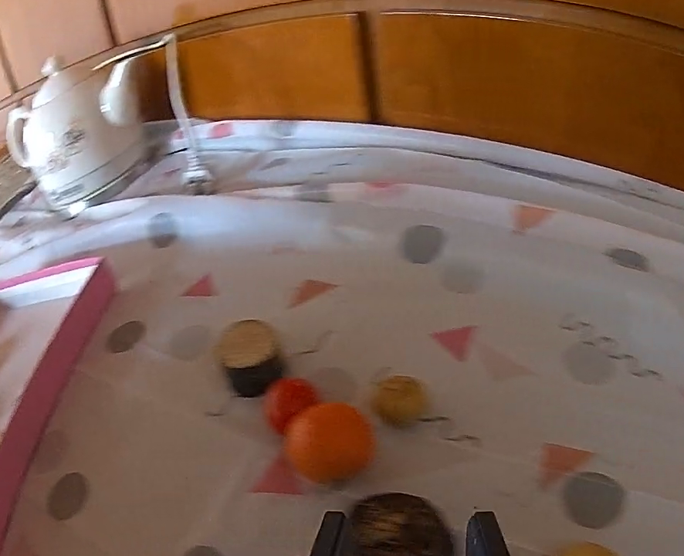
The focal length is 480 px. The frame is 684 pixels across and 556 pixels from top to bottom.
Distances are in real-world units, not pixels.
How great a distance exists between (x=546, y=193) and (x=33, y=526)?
0.421 m

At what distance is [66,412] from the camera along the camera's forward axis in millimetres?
269

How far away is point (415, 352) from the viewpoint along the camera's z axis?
26.8cm

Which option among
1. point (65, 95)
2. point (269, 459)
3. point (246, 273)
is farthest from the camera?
point (65, 95)

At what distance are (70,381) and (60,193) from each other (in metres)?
0.326

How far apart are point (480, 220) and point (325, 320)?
12.6 cm

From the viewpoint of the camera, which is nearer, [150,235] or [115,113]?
[150,235]

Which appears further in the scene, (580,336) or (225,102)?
(225,102)

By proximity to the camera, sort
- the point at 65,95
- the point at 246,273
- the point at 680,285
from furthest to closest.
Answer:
the point at 65,95
the point at 246,273
the point at 680,285

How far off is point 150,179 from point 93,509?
0.411m

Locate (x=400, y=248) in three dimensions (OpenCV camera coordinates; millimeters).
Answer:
(40, -21, 333)

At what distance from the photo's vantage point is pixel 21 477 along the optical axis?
229 mm

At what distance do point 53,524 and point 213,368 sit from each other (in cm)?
13.7

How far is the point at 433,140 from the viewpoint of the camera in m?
0.422

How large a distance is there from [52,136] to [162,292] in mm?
304

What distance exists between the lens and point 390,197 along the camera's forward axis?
0.344 metres

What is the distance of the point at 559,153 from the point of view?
1.264 ft

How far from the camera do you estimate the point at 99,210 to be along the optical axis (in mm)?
467

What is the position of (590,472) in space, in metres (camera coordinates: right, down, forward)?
(0.119, 0.089, 0.190)

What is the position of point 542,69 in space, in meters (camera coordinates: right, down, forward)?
(0.156, -0.186, 0.350)

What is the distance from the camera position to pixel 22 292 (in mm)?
378

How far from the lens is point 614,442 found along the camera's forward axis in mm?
201
